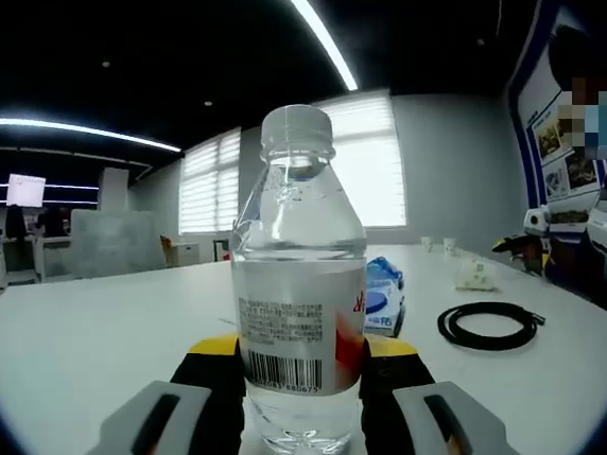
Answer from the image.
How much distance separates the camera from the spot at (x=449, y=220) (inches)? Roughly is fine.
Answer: 81 inches
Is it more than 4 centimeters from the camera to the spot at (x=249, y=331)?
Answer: yes
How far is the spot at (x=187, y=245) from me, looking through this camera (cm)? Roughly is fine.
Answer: 294 centimeters
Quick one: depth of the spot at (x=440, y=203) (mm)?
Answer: 2113 millimeters
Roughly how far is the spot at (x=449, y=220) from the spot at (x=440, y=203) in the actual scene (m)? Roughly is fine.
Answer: 0.21 meters
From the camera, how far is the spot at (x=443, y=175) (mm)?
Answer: 2093 millimeters
